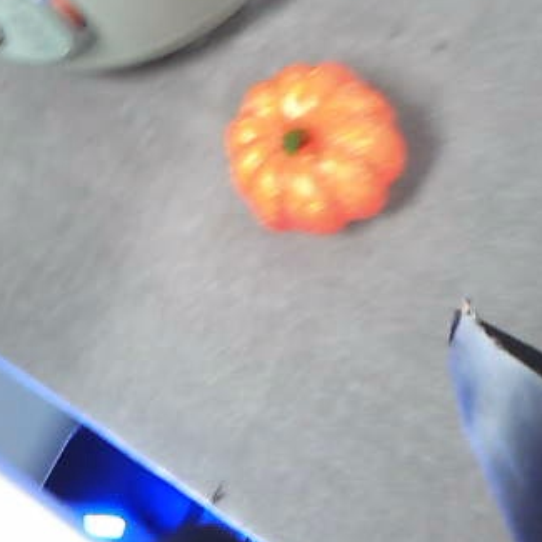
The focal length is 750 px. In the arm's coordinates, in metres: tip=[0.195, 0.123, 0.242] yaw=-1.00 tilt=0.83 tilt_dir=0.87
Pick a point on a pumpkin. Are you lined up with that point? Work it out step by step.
Pumpkin: at (316, 145)
Where the gripper would land if lowered straight down: (344, 445)
Offset right in the picture ≈ 0.005 m (measured parallel to the ground, though from here the point appears left of the landing spot)
Offset up in the picture ≈ 0.122 m
Picture right, in the arm's axes = (cos(yaw), sin(yaw)) = (cos(-1.00), sin(-1.00)) = (0.540, -0.841)
Picture up, in the arm's axes = (-sin(yaw), cos(yaw)) = (0.841, 0.540)
Move = offset right × picture right + offset up × picture up = 0.005 × (0.540, -0.841) + 0.122 × (0.841, 0.540) = (0.105, 0.062) m
Target = tip + move = (0.195, 0.123) + (0.105, 0.062) = (0.300, 0.185) m
Distance to move = √(0.105² + 0.062²) = 0.122 m
Lined up (within 0.02 m)? 0.122 ≥ 0.02, so no
